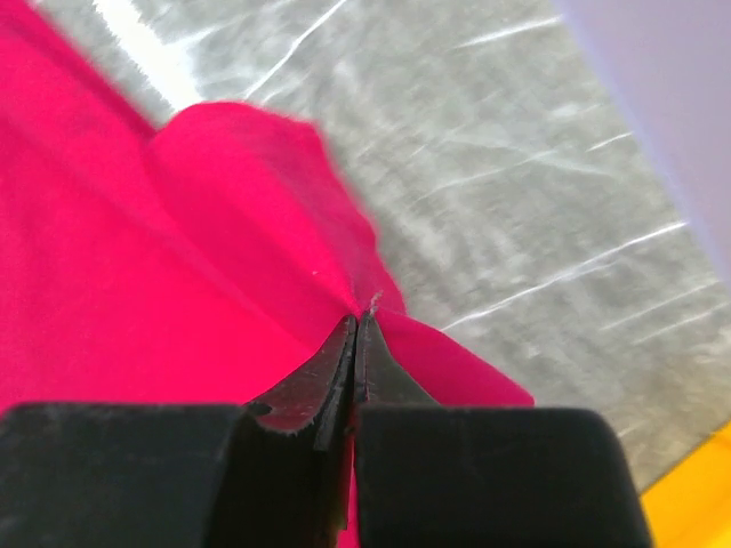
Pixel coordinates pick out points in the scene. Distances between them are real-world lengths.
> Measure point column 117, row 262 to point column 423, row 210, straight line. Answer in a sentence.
Taking depth into account, point column 117, row 262 and point column 423, row 210 are 164 mm apart.
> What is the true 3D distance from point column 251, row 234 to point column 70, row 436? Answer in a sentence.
The real-world distance between point column 251, row 234 and point column 70, row 436 is approximately 188 mm.
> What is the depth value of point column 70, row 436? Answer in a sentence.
The camera sees point column 70, row 436 at a depth of 33 mm.
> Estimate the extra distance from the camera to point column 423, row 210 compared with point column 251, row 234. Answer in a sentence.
Along the depth axis, point column 423, row 210 lies beyond point column 251, row 234 by 43 mm.
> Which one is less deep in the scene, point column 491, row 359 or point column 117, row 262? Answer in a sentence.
In the comparison between point column 491, row 359 and point column 117, row 262, the closer to the camera is point column 117, row 262.
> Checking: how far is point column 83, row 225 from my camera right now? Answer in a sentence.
Looking through the camera, point column 83, row 225 is about 223 mm away.
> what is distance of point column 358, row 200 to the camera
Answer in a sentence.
The camera sees point column 358, row 200 at a depth of 250 mm.
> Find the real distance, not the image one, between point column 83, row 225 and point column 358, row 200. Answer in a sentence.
The straight-line distance between point column 83, row 225 and point column 358, row 200 is 140 mm.
